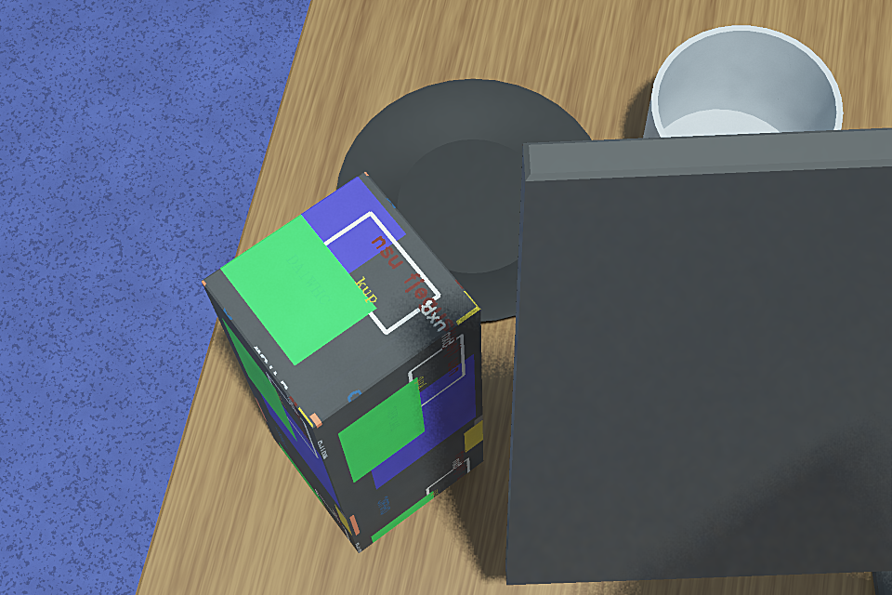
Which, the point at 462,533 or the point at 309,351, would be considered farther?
the point at 462,533

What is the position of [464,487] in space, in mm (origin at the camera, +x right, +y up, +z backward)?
(9, -91, -672)

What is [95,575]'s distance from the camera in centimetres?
136.4

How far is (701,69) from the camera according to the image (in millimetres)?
707

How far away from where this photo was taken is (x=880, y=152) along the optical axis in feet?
0.83

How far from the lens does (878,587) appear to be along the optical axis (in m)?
0.64

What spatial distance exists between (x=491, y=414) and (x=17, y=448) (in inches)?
34.17

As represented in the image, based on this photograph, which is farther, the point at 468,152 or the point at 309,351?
the point at 468,152

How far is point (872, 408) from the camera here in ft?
1.25

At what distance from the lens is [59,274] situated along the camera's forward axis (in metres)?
1.50

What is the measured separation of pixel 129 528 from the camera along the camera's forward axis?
4.534ft

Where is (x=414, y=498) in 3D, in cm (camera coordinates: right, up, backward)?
(-1.4, -9.3, -64.8)

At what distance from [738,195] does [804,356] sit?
92 mm

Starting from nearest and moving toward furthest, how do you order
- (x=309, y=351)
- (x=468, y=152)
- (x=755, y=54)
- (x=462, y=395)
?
(x=309, y=351) < (x=462, y=395) < (x=755, y=54) < (x=468, y=152)

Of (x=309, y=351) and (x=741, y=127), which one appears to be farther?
(x=741, y=127)

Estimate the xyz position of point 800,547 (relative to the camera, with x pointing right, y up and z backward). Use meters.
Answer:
(0.133, -0.094, -0.526)

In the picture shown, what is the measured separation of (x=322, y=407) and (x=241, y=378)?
0.707 feet

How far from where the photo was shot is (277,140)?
2.467 feet

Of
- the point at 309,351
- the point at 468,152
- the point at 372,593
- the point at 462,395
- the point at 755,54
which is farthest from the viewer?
the point at 468,152

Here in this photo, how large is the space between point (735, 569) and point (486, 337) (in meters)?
0.19

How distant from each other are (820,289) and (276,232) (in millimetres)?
259

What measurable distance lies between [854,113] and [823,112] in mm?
74

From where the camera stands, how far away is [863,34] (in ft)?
2.52
